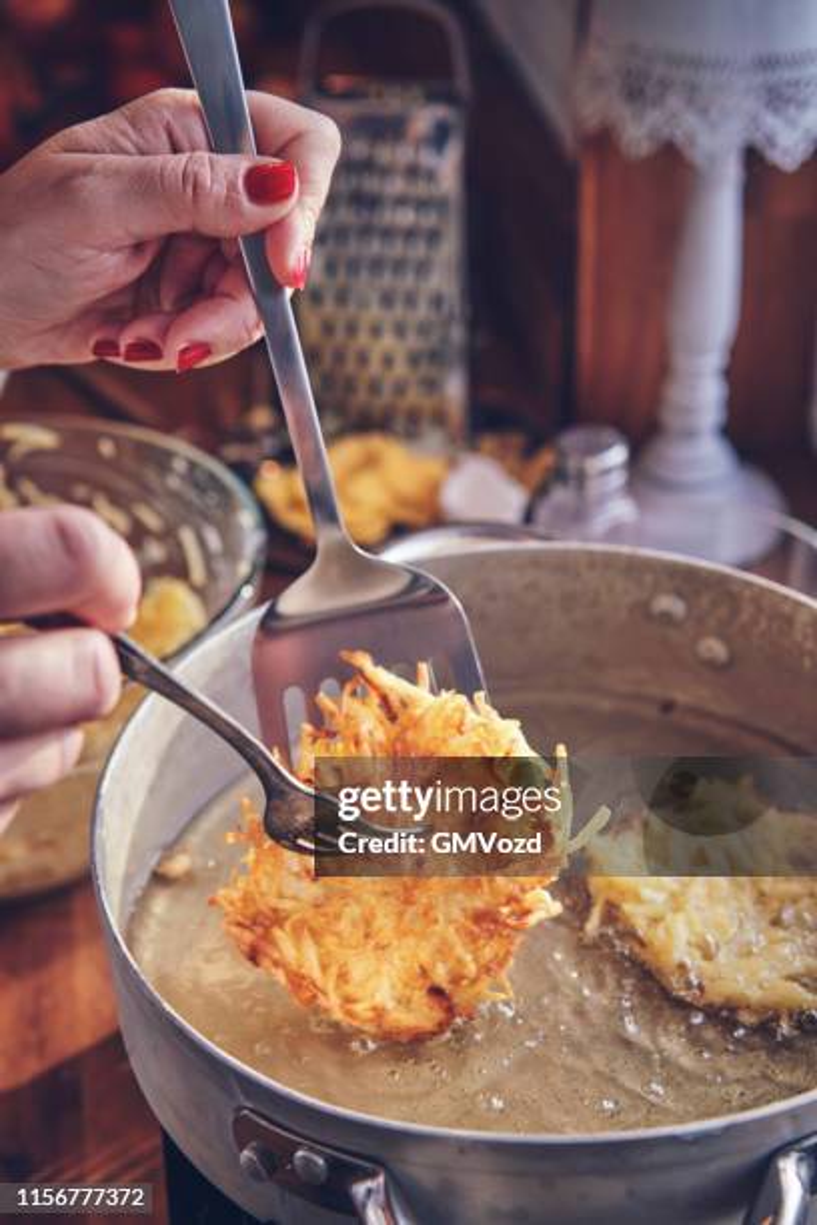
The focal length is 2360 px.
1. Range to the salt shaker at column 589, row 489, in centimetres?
It's roughly 110.8 cm from the lens.
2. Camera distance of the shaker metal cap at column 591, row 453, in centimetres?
Its depth is about 110.0 cm.
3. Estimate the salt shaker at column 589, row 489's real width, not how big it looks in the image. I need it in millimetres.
Approximately 36 mm.
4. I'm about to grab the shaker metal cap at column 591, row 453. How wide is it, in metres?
About 0.033 m.
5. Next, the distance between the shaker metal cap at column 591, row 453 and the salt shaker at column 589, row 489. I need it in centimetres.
roughly 1.8 cm
